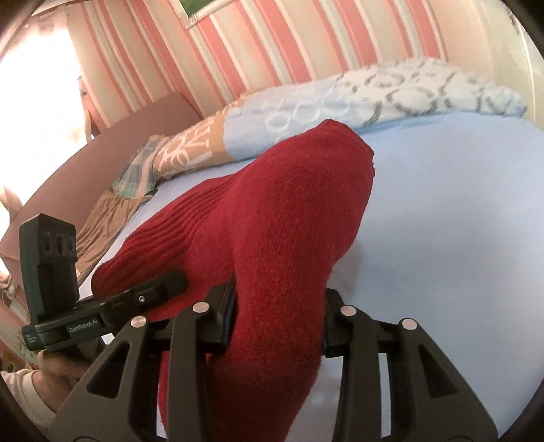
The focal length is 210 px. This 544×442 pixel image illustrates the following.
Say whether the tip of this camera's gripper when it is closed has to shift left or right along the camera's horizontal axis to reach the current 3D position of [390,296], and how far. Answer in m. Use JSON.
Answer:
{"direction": "right", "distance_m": 0.147}

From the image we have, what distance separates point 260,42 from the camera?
3.812ft

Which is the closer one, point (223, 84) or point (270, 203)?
point (270, 203)

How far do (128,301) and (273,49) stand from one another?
1695 mm

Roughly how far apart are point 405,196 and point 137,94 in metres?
1.97

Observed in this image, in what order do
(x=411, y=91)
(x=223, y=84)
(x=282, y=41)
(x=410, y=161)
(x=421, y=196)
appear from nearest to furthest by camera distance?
(x=421, y=196) < (x=410, y=161) < (x=411, y=91) < (x=282, y=41) < (x=223, y=84)

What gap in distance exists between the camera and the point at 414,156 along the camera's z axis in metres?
0.39

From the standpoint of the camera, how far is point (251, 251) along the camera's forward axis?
0.322 feet

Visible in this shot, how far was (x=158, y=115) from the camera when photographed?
140.4cm

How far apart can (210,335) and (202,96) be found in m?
2.02

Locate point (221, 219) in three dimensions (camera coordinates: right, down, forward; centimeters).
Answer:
(-3.2, 0.1, 13.2)

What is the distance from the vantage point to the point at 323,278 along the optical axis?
92mm

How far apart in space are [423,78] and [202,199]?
2.813 ft

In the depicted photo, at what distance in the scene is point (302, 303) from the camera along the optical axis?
0.08 metres

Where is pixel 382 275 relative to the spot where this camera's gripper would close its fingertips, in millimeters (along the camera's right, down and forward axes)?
(147, 41, 116)

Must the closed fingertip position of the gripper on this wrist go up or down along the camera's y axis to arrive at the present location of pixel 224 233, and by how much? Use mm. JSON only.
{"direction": "up", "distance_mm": 27}

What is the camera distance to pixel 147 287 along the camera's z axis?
0.14m

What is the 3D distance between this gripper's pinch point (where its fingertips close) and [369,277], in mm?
185

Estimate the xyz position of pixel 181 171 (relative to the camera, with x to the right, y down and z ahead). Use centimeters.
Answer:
(-47.6, -24.0, 101.2)

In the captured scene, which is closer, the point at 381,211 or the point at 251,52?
the point at 381,211

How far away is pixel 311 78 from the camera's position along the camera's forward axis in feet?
4.21

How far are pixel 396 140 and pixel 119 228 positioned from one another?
1.17 m

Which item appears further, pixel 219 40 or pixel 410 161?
pixel 219 40

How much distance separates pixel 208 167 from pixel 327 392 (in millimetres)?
943

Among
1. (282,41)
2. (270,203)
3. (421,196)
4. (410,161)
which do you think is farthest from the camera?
(282,41)

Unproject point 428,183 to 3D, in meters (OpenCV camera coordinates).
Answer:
(0.304, -0.065, 0.319)

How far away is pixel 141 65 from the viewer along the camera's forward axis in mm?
1249
